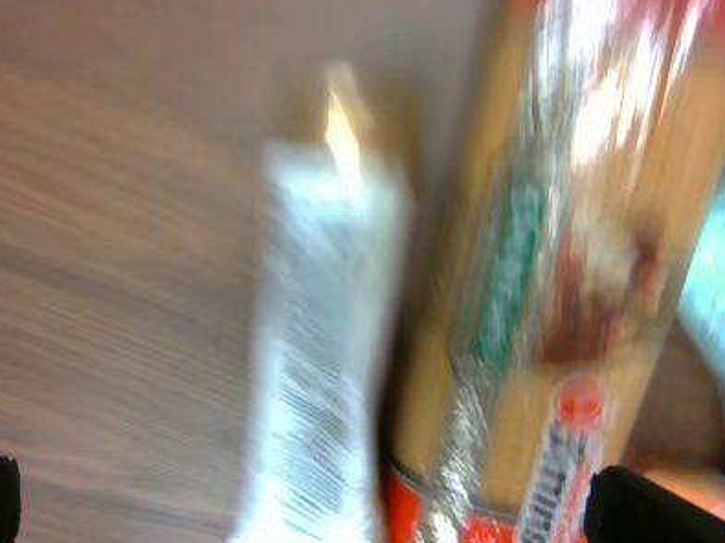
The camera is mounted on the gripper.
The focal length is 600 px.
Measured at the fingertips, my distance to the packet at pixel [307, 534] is 16.5 centimeters.
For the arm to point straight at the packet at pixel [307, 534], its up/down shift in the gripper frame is 12.7 centimeters down.
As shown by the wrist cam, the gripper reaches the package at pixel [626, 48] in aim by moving up.
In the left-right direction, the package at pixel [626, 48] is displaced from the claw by 8.9 centimeters right.
